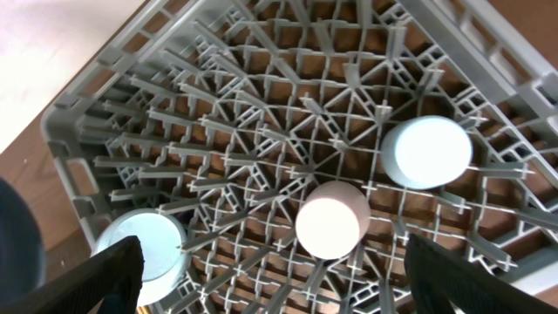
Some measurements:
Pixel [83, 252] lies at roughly 48.4 centimeters from the camera.
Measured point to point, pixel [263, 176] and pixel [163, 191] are 16.6 centimeters apart.
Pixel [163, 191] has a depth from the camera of 42.8 centimeters.
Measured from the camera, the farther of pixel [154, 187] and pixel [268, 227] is pixel [154, 187].
